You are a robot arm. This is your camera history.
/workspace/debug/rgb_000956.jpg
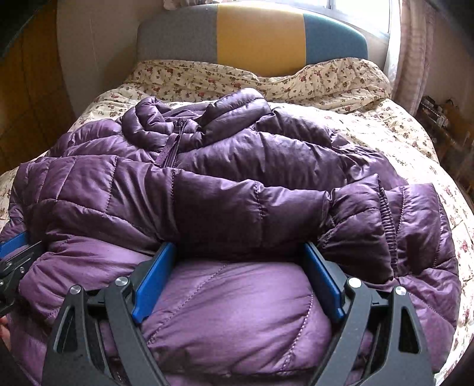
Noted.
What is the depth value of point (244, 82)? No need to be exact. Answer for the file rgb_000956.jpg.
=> 592 mm
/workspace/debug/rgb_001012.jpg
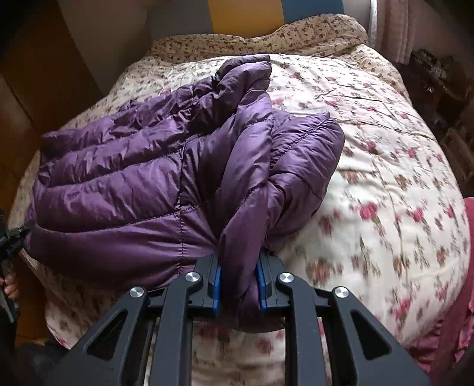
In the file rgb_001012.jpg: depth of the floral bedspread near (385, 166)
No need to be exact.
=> 177 mm
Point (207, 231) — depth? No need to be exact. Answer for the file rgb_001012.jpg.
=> 128 mm
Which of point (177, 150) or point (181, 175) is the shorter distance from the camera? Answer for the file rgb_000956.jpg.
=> point (181, 175)
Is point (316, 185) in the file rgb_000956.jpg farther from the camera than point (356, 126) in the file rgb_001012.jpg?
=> nope
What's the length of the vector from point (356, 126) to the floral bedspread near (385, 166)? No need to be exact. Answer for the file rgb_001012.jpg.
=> 80 mm
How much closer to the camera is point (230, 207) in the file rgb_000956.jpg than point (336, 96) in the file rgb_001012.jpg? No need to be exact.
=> 158 mm
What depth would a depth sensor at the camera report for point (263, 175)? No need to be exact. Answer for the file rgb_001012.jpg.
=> 97 mm
